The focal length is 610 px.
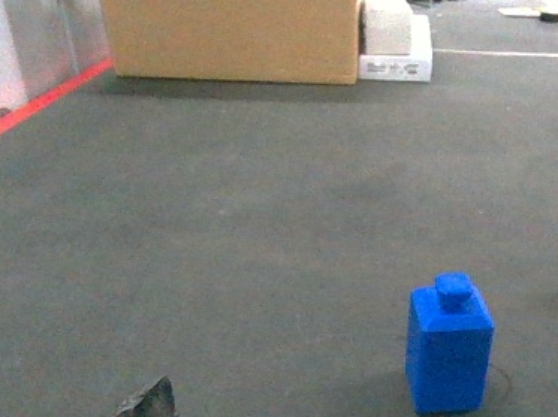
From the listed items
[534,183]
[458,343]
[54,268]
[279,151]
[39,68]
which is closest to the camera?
[458,343]

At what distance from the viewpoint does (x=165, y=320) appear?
1.626 ft

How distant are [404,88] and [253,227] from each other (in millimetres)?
602

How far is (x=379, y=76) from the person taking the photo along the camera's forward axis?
1.176 meters

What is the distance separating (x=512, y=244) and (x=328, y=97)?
1.851ft

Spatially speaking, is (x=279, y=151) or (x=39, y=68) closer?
(x=279, y=151)

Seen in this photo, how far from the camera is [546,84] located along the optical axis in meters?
1.152

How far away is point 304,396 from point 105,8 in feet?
3.072

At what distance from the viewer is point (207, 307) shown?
0.508m

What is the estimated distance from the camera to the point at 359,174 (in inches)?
29.72

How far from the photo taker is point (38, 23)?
1.145 m

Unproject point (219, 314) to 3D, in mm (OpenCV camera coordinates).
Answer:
(-48, 87, 497)

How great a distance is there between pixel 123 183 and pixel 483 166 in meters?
0.449

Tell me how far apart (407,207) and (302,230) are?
0.128 meters

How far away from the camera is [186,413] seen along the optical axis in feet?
1.301

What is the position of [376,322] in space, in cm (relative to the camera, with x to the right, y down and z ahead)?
(7.7, 9.1, 47.2)

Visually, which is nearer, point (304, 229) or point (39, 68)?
point (304, 229)

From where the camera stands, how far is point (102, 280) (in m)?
0.557

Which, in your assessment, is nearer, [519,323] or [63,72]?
[519,323]

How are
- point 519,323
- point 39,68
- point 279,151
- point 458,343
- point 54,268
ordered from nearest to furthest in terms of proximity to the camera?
1. point 458,343
2. point 519,323
3. point 54,268
4. point 279,151
5. point 39,68

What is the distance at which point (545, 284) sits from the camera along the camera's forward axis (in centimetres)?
50.3

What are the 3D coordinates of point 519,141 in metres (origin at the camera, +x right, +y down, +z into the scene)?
(0.350, -0.100, 0.858)

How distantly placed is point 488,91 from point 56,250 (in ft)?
2.652
